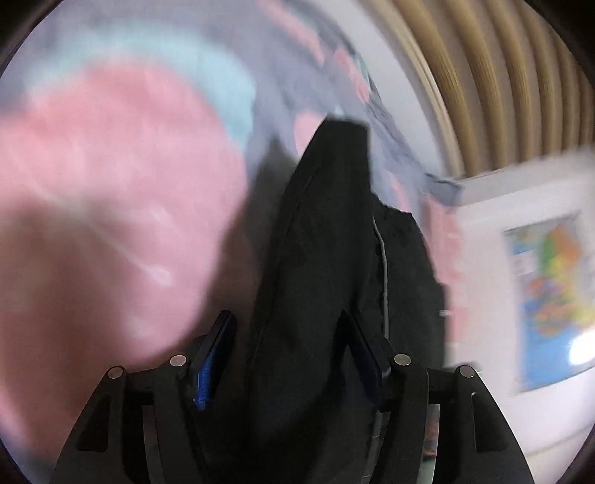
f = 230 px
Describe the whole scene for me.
A black two-fingered gripper is positioned over a dark cloth item lying on a surface with a grey, pink and light blue pattern. In the background there is a ribbed tan surface and a white area with a colourful picture on it. The view is curved, as if taken through a wide-angle lens.
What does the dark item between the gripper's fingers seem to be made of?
It seems to be made of black fabric.
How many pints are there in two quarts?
Four pints
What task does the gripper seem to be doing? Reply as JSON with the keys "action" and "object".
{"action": "picking up or handling", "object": "black cloth item"}
Depth estimate for the black garment seen at <324, 261>, please. (Unit: centimeters) Round it. Reply in plain English.
The depth is 10 centimeters.
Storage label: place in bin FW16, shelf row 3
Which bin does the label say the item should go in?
Bin FW16
